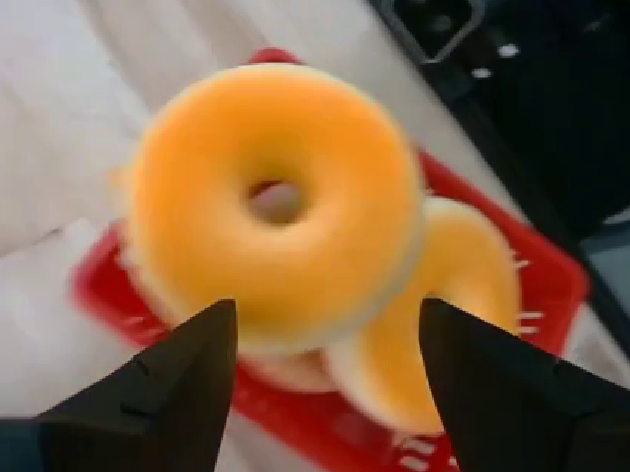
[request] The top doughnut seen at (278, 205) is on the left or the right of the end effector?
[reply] left
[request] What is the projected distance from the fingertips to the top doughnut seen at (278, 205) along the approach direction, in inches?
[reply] 1.1 inches
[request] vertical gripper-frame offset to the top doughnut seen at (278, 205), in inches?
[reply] 0.7 inches up
